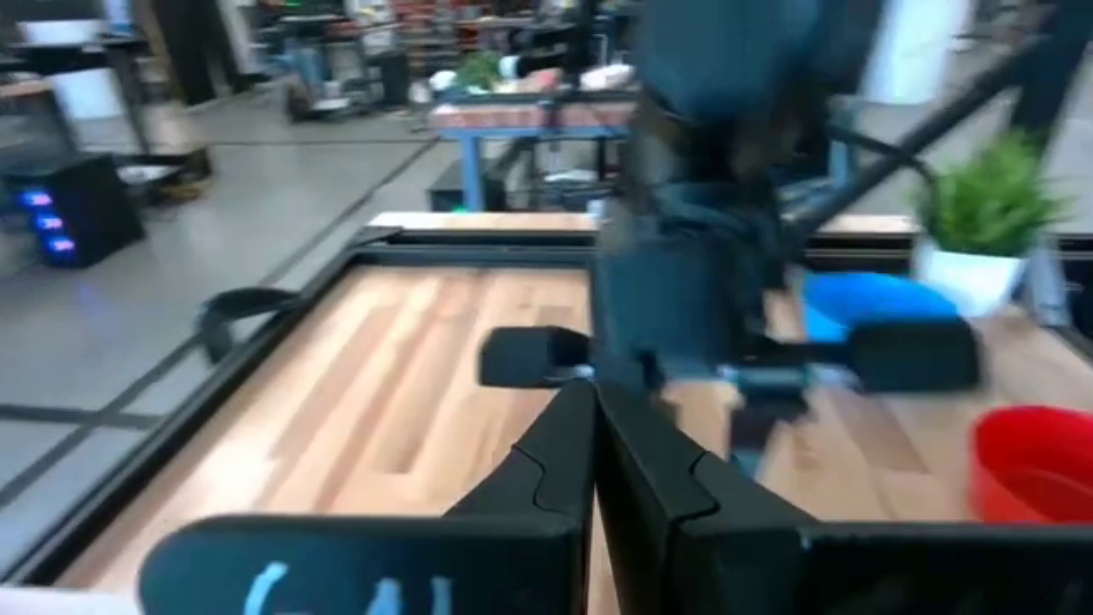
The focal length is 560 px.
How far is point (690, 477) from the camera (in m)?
0.067
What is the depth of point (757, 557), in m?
0.044
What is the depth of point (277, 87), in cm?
503.4
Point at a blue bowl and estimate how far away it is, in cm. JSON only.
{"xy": [856, 298], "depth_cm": 52.5}
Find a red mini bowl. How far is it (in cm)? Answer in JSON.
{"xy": [1030, 486], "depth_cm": 35.8}
